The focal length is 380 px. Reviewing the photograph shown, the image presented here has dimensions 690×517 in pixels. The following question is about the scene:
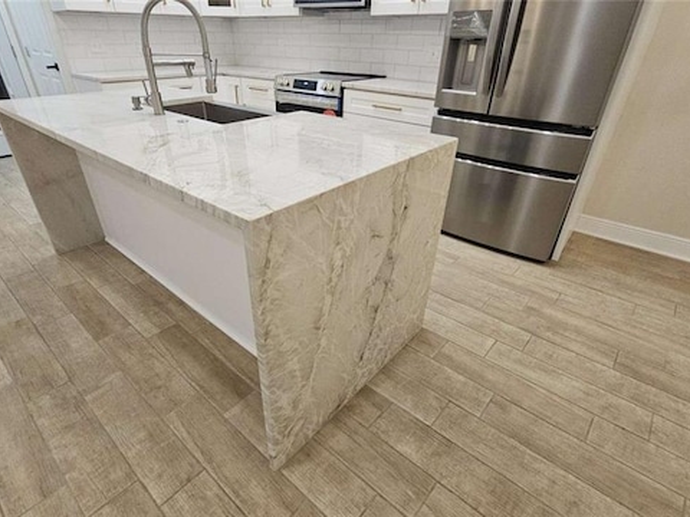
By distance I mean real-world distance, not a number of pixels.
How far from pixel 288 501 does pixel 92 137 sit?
1.33 meters

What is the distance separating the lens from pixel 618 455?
4.32ft

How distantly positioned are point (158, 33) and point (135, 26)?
216mm

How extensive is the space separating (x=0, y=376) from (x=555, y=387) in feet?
7.26

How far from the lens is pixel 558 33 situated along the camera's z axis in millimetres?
1875

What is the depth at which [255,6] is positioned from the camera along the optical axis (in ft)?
11.2

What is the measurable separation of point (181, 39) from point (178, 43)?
0.18ft

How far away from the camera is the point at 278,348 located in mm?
986

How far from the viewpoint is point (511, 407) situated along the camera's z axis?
1.47 metres

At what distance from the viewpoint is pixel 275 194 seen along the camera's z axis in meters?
0.85

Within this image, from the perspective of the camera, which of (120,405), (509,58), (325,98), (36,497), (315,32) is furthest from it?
(315,32)

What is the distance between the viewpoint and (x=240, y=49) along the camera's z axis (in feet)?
14.1

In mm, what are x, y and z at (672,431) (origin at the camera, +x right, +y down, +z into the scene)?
(1159, 617, 1413)

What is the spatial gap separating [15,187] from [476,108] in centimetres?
378

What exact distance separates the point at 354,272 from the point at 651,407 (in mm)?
1299

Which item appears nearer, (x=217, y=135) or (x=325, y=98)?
(x=217, y=135)

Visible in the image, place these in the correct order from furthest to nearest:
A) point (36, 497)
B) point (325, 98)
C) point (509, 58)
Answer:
point (325, 98), point (509, 58), point (36, 497)

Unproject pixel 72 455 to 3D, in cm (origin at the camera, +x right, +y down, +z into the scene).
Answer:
(-89, 64, 120)

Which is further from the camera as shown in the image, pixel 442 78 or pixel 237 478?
pixel 442 78

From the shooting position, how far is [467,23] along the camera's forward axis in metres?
2.07

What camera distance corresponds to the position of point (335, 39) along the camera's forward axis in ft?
11.4

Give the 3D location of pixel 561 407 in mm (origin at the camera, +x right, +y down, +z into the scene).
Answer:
(815, 564, 1486)

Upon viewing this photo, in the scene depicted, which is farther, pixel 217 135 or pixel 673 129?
pixel 673 129
